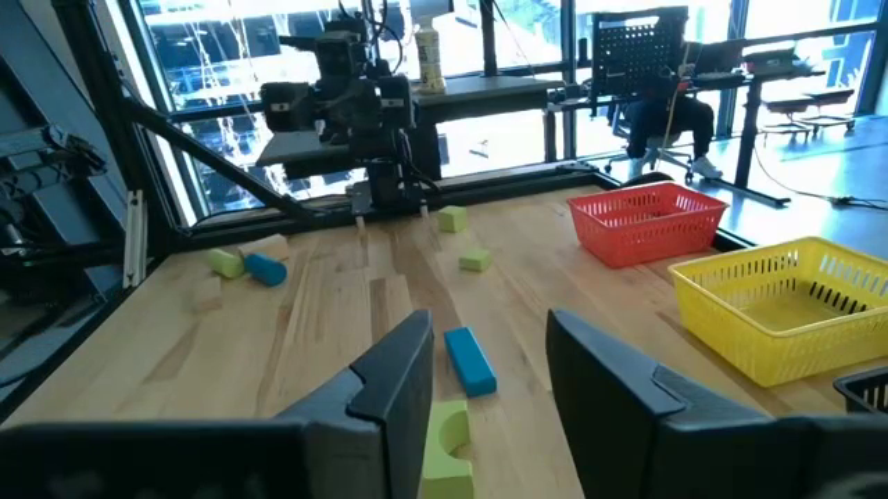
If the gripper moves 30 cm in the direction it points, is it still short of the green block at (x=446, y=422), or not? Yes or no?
no
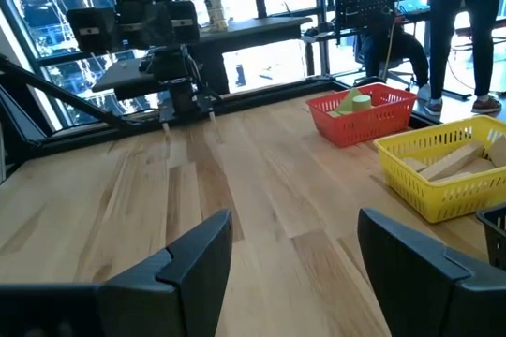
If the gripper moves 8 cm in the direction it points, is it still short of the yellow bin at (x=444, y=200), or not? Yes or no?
yes
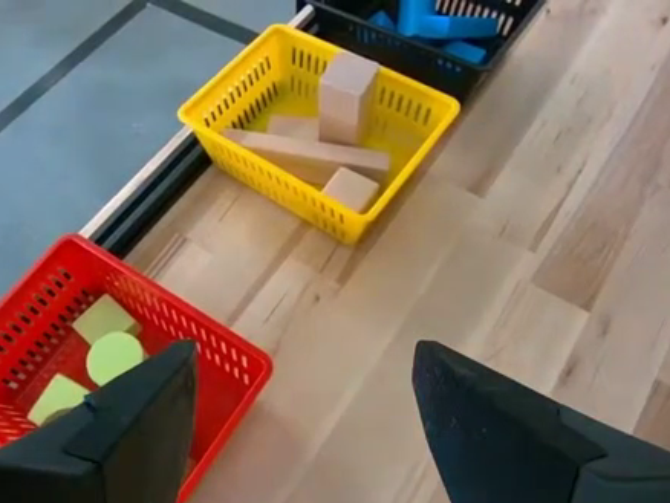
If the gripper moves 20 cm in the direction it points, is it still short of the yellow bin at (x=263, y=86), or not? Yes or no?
yes
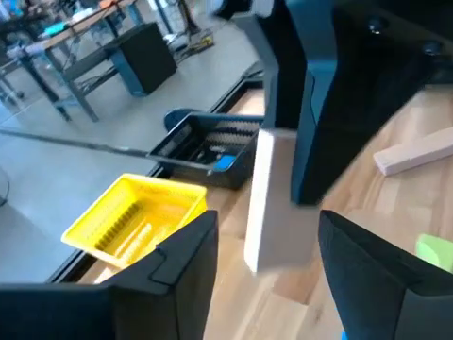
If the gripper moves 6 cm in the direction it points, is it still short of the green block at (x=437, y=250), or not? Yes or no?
yes
